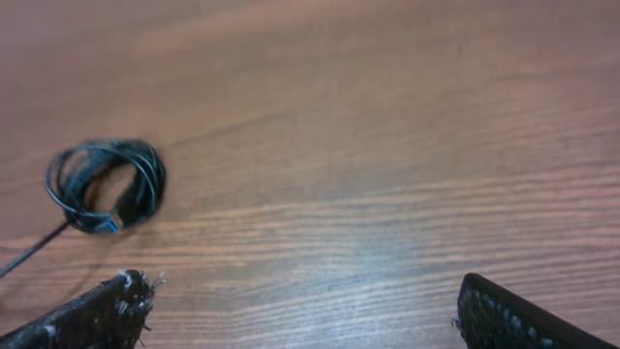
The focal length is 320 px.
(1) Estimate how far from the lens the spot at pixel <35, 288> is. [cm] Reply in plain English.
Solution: Looks like 29.6 cm.
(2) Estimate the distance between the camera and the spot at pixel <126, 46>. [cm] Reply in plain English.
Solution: Somewhere near 50.1 cm.
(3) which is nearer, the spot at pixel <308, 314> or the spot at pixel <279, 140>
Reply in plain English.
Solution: the spot at pixel <308, 314>
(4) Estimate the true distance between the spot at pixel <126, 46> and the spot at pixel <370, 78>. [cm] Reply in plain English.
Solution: About 39.8 cm apart.
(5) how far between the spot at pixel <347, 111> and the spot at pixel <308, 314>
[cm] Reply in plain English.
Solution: 21.1 cm or so.
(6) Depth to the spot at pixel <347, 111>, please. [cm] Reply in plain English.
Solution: Maybe 34.9 cm.
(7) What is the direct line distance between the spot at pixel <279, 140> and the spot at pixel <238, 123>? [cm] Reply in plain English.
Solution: My estimate is 5.9 cm.
